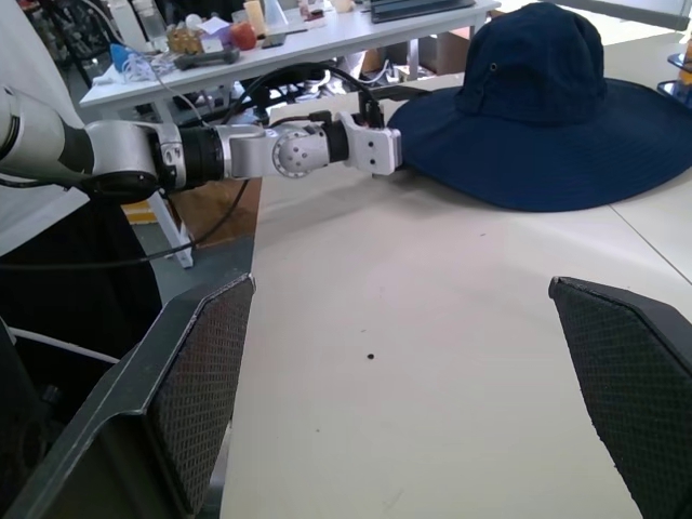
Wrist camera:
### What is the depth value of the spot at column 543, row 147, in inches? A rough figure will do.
20 inches.

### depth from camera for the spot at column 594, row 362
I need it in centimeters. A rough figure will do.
About 8 centimeters.

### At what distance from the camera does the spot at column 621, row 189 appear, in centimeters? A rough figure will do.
Around 45 centimeters.

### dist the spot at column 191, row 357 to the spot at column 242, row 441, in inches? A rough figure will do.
Around 11 inches, point to point.

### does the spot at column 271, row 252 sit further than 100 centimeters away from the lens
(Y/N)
N

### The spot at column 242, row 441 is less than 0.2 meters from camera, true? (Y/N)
N

